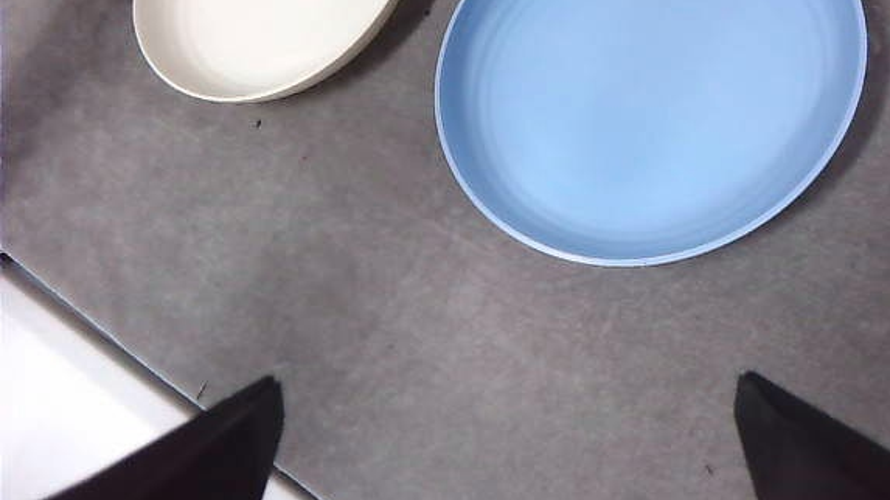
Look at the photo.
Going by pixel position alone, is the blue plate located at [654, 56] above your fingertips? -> Yes.
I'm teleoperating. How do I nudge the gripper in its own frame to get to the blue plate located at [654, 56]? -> Measured from the fingertips in the gripper frame, the blue plate lies 0.072 m to the right, 0.026 m up and 0.252 m forward.
